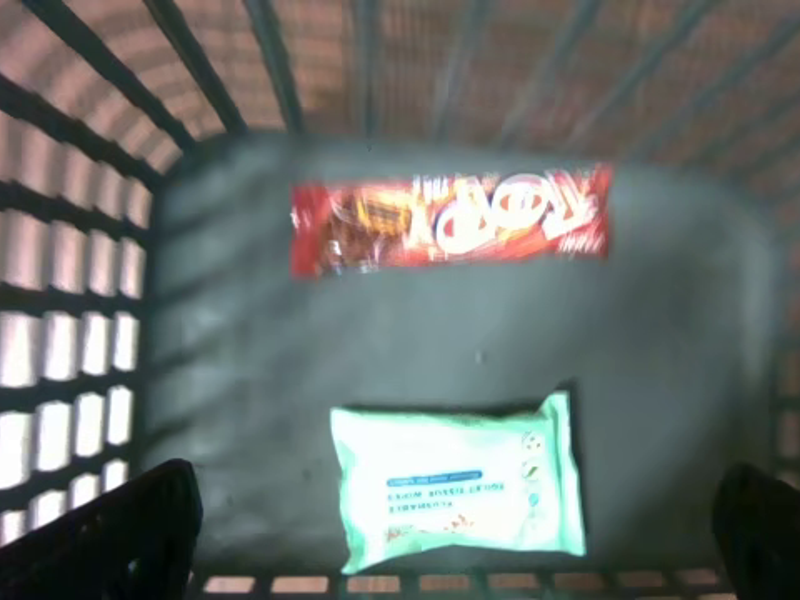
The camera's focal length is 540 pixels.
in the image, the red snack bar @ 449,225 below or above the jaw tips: above
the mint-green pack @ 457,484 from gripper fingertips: 0.20 m
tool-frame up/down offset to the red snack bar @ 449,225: 0.02 m down
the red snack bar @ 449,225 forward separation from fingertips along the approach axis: 0.21 m
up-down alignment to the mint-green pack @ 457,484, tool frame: 0.14 m down
